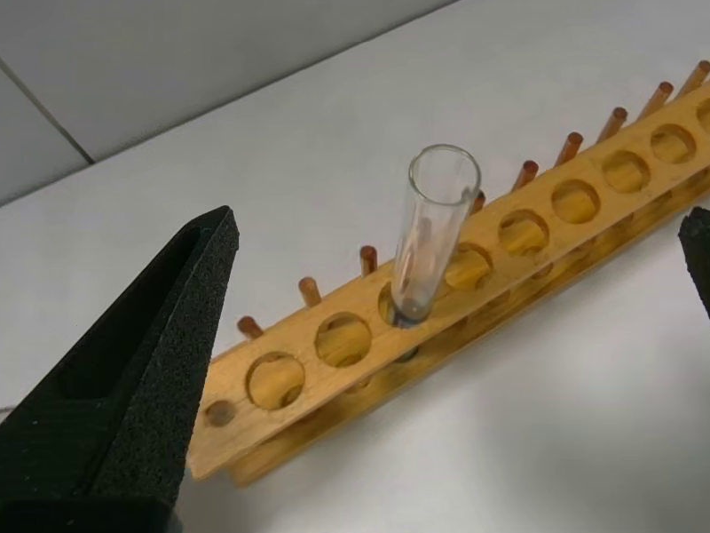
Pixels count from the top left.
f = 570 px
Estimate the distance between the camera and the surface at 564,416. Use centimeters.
29.4 cm
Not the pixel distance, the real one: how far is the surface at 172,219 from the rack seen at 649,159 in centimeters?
26.6 cm
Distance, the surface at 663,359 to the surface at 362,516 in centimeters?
18.0 cm
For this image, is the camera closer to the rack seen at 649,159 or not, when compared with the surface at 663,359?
yes
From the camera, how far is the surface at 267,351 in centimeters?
22.7 cm
